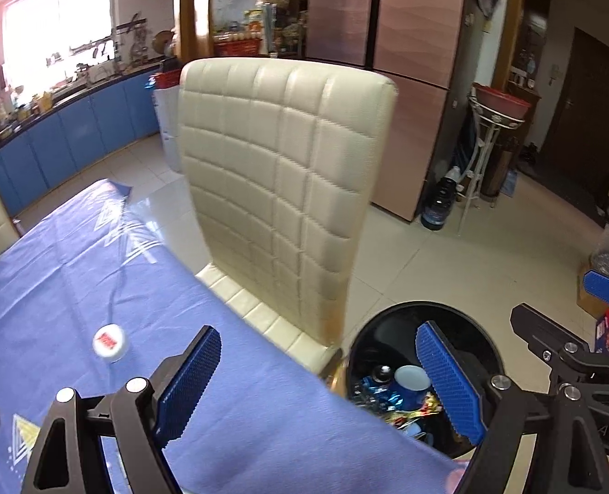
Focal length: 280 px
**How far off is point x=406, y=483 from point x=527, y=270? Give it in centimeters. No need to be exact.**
171

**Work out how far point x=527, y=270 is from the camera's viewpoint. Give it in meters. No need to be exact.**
1.31

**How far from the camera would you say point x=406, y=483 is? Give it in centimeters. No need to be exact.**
16

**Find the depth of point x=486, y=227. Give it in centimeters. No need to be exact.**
157

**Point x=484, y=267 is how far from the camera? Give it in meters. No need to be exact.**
1.32

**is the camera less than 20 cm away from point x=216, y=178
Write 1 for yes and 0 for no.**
0

